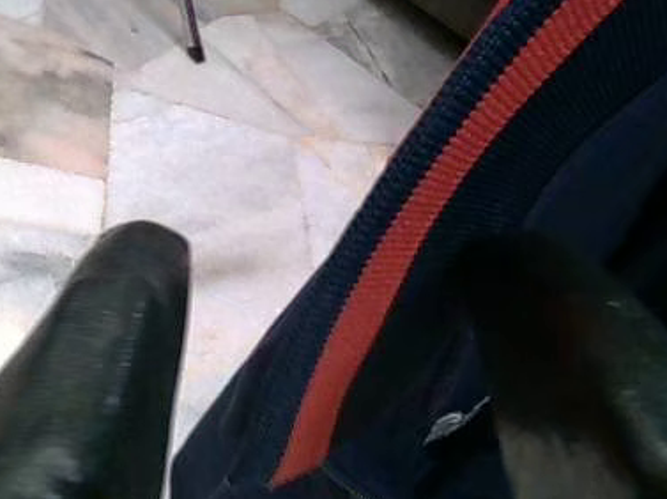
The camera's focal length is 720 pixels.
Operator: From where the camera stands, is pixel (68, 170) or the striped cloth at (627, 142) closer? Answer in a sentence.
Robot: Of pixel (68, 170) and the striped cloth at (627, 142), the camera is closer to the striped cloth at (627, 142).
Operator: Work out whether pixel (664, 356) or pixel (521, 216) is the more distant one. Answer in a sentence.
Robot: Measured from the camera, the farther of pixel (664, 356) and pixel (521, 216) is pixel (521, 216).
Operator: Is the distance from the camera to pixel (444, 246) greater than the distance to pixel (130, 131)?
Robot: No.
Operator: In the actual world, the striped cloth at (627, 142) is how far from pixel (521, 216)? Round it. Answer in a sentence.
Robot: A straight line from the striped cloth at (627, 142) to pixel (521, 216) would be 2 cm long.
Operator: Pixel (181, 161) — depth? Round it. Answer in a sentence.
Robot: The camera is separated from pixel (181, 161) by 115 cm.
